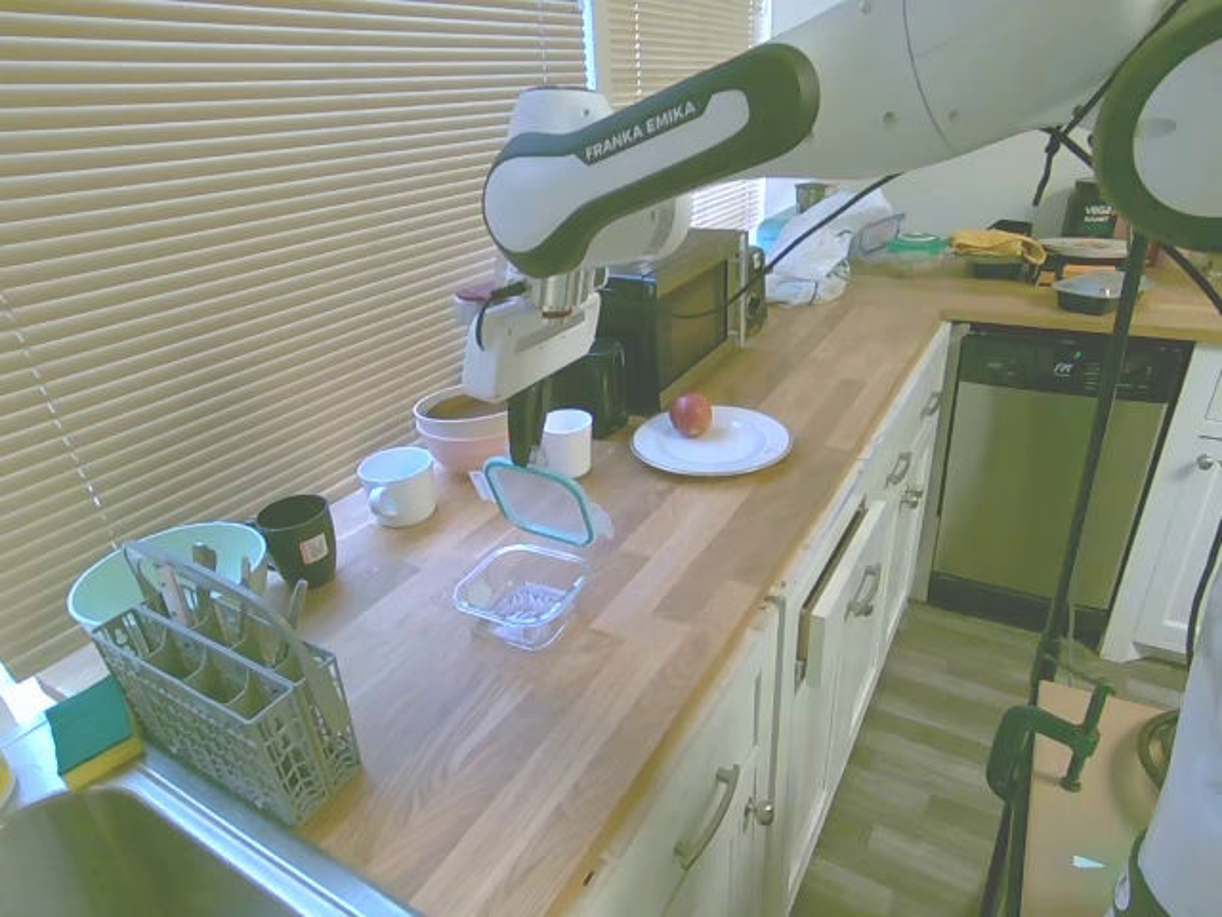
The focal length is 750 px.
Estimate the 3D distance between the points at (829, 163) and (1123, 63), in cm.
14.6
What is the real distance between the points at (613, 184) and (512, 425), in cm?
32.3
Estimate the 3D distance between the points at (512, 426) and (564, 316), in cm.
12.8
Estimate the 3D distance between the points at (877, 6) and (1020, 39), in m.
0.081
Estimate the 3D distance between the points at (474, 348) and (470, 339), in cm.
0.9
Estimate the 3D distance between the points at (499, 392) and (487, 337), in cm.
5.1
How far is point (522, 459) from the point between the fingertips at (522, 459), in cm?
0.9
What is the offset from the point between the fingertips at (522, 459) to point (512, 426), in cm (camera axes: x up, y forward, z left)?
3.3, -2.7, 0.6
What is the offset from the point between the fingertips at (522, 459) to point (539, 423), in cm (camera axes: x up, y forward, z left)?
3.7, -1.6, -1.9
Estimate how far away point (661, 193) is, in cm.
47.2
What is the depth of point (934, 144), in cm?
43.0
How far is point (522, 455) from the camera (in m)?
0.771
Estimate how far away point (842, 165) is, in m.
0.451
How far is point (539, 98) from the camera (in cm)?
60.2
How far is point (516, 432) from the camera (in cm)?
75.8
